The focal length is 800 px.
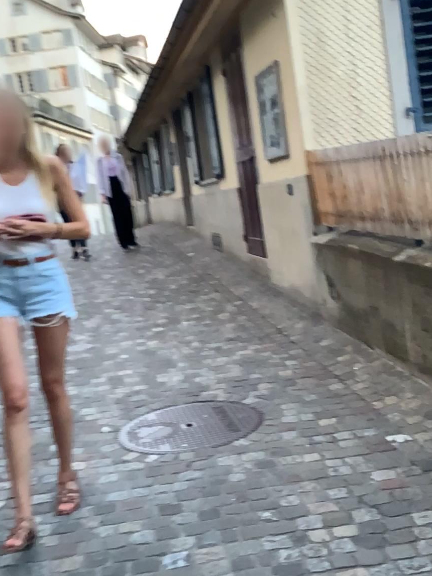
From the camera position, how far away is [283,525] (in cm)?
291

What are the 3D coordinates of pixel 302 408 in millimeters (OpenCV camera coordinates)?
(441, 613, 4145)

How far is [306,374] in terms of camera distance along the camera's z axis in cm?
472

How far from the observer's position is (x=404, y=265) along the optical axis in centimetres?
420

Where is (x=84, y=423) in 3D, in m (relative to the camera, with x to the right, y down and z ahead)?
(-0.69, 0.71, 4.27)

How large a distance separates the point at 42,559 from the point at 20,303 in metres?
0.94

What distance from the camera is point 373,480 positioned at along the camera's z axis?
126 inches

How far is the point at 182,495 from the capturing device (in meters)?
3.25

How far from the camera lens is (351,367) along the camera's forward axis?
473 cm

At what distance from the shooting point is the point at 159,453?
3.73 meters

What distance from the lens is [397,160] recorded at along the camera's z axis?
423cm

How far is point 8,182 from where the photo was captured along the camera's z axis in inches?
123

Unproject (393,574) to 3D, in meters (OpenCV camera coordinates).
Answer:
(0.54, 0.88, 2.53)
